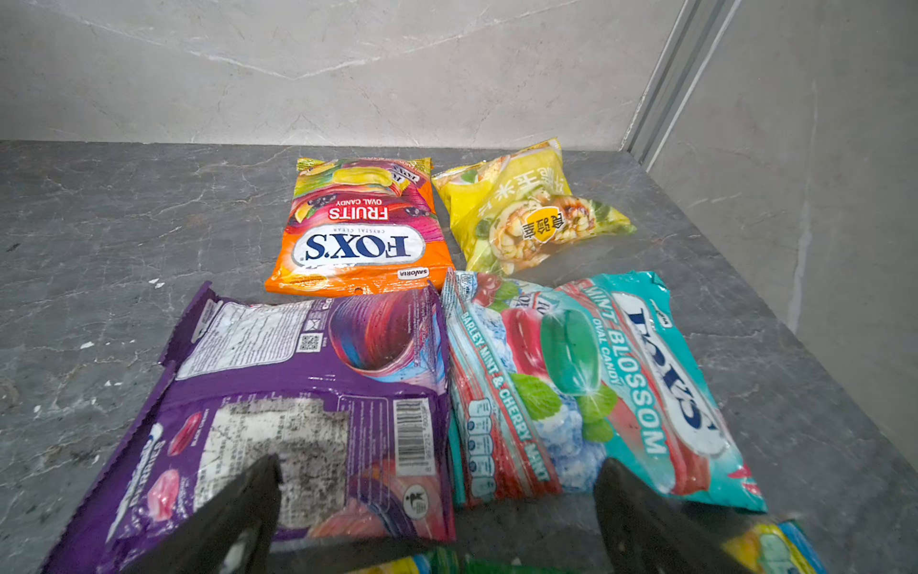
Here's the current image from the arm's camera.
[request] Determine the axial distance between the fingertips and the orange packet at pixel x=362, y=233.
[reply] Roughly 17.1 cm.
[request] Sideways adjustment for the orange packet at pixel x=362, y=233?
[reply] Looks like 6.2 cm to the left.
